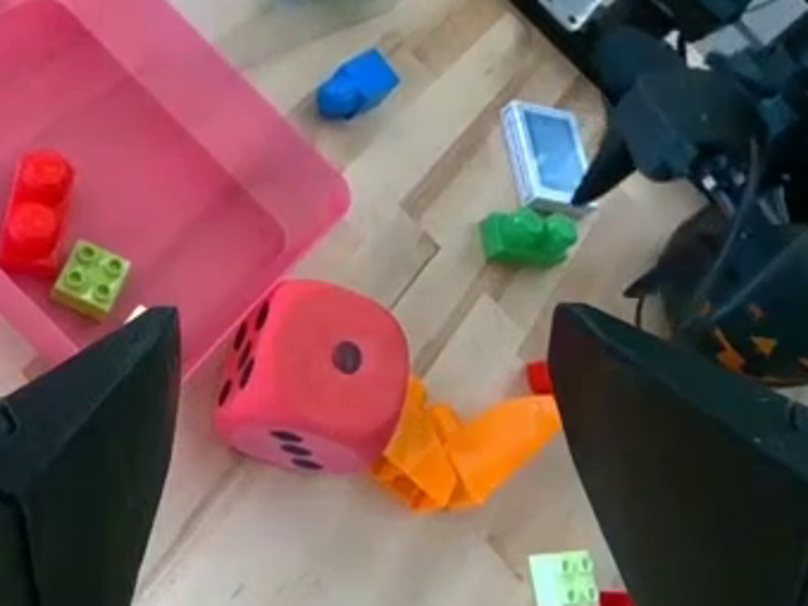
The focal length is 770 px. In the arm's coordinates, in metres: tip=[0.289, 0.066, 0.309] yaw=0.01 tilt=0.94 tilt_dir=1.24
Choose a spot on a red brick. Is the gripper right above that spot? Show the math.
Red brick: pixel (36, 211)
Spot straight below the gripper: (44, 543)
Offset right in the picture ≈ -0.033 m
Offset up in the picture ≈ 0.156 m
Picture right, in the arm's axes = (cos(yaw), sin(yaw)) = (cos(0.01), sin(0.01)) = (1.000, 0.010)
Picture up, in the arm's axes = (-sin(yaw), cos(yaw)) = (-0.010, 1.000)
Move = offset right × picture right + offset up × picture up = -0.033 × (1.000, 0.010) + 0.156 × (-0.010, 1.000) = (-0.035, 0.156) m
Target = tip + move = (0.289, 0.066) + (-0.035, 0.156) = (0.254, 0.222) m
Distance to move = √((-0.035)² + 0.156²) = 0.160 m
Lined up (within 0.02 m)? 0.160 ≥ 0.02, so no
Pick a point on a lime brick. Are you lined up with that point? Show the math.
Lime brick: pixel (98, 270)
Spot straight below the gripper: (44, 543)
Offset right in the picture ≈ 0.004 m
Offset up in the picture ≈ 0.134 m
Picture right, in the arm's axes = (cos(yaw), sin(yaw)) = (cos(0.01), sin(0.01)) = (1.000, 0.010)
Picture up, in the arm's axes = (-sin(yaw), cos(yaw)) = (-0.010, 1.000)
Move = offset right × picture right + offset up × picture up = 0.004 × (1.000, 0.010) + 0.134 × (-0.010, 1.000) = (0.003, 0.134) m
Target = tip + move = (0.289, 0.066) + (0.003, 0.134) = (0.292, 0.200) m
Distance to move = √(0.003² + 0.134²) = 0.134 m
Lined up (within 0.02 m)? 0.134 ≥ 0.02, so no
